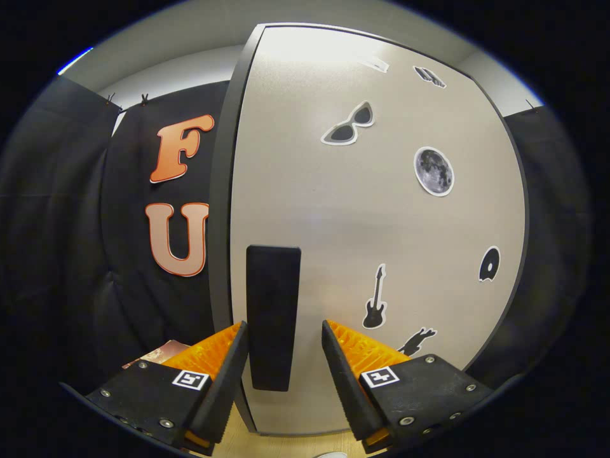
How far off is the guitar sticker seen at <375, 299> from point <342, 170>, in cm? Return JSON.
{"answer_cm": 11.6}
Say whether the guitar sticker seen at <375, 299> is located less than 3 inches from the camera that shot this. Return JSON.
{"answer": false}
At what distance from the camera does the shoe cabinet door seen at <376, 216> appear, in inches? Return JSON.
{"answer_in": 5.9}
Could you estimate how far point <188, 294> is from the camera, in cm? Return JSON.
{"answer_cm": 67.2}
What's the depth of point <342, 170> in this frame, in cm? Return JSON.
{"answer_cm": 14.7}
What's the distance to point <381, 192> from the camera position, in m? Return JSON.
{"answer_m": 0.149}
